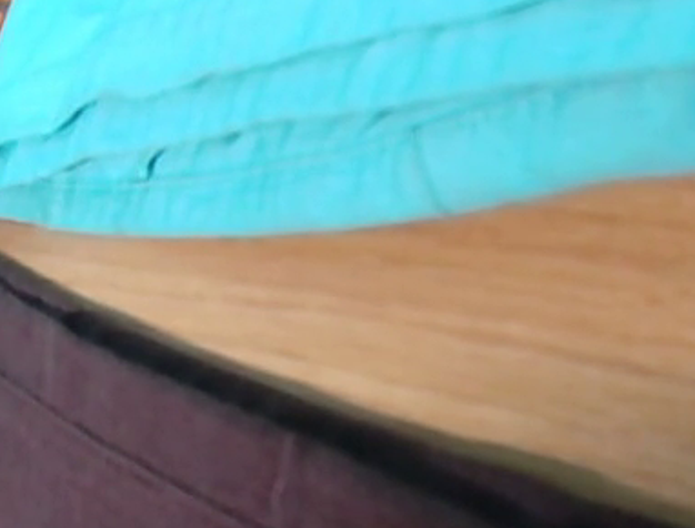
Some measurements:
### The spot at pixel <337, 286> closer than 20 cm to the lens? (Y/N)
Y

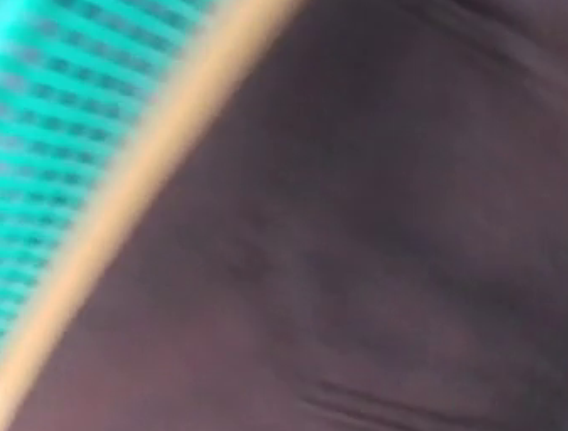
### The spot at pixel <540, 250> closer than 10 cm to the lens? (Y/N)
N

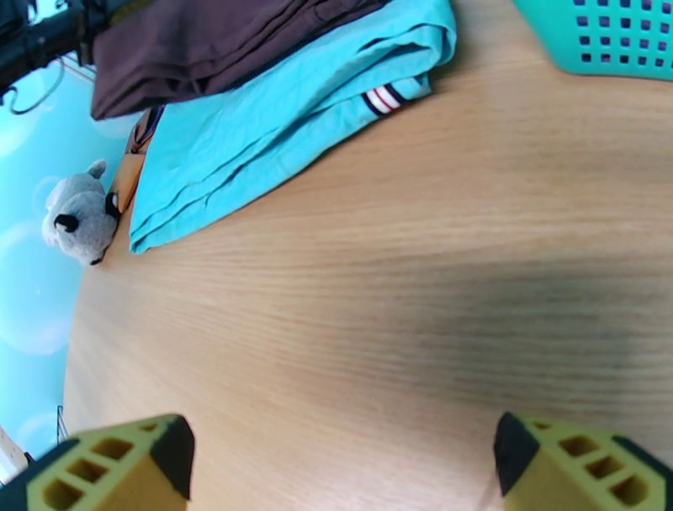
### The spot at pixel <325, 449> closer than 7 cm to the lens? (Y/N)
N

